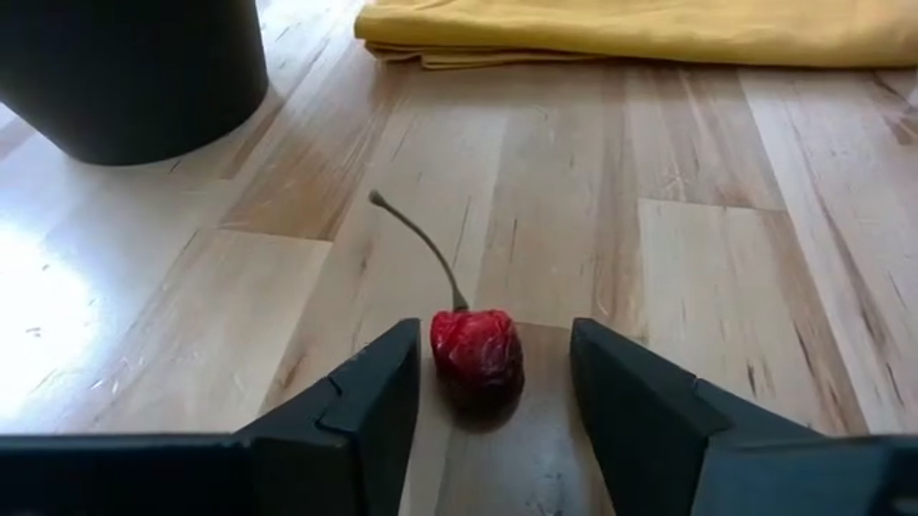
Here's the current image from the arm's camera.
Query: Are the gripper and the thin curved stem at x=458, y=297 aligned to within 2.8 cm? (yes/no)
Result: yes
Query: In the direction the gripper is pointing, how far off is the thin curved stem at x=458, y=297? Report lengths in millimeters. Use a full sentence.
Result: The fingertips would come level with the thin curved stem at x=458, y=297 after a forward move of 16 mm.
